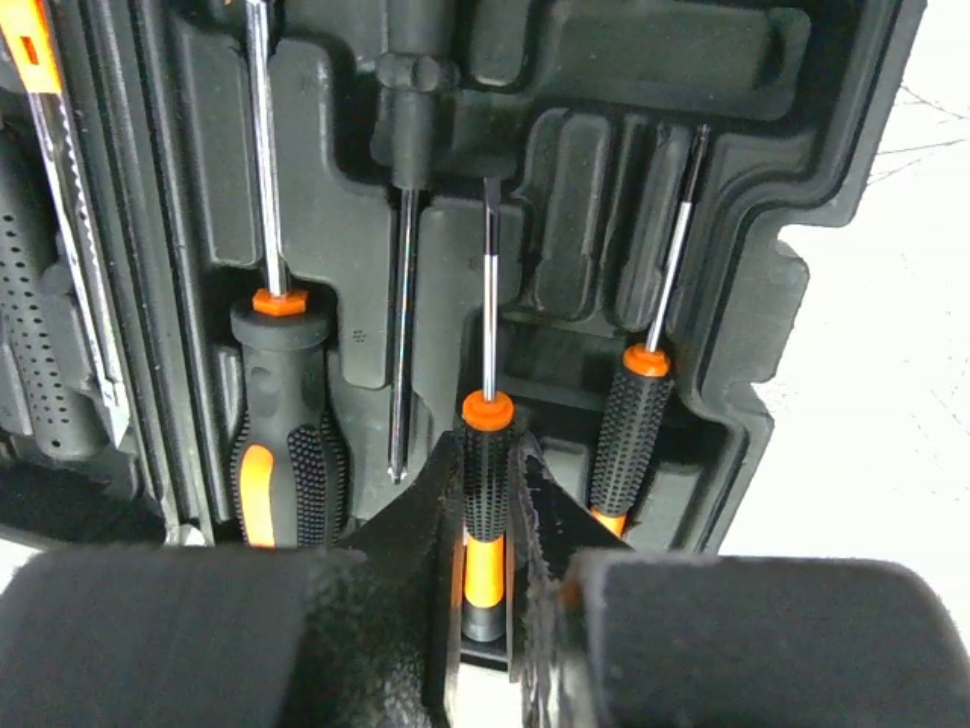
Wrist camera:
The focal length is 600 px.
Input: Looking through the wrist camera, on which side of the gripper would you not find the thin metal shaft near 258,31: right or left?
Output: right
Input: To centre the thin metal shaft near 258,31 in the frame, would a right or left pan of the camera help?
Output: left
